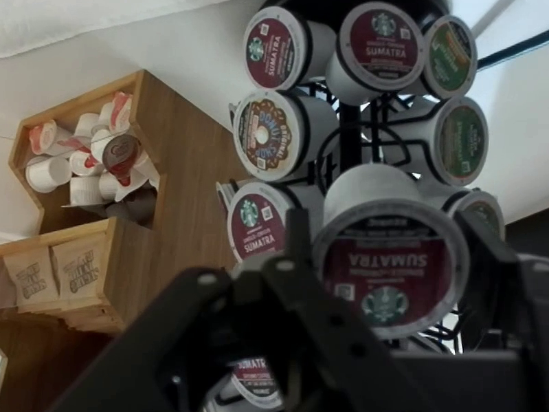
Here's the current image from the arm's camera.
If someone blew on the small white container located at column 378, row 59 from the side facing away from the middle of the photo, which way would it drift in the image, right or left?

left

Which way should the camera pan to push the small white container located at column 378, row 59 further from the centre of the view, left or right?

left

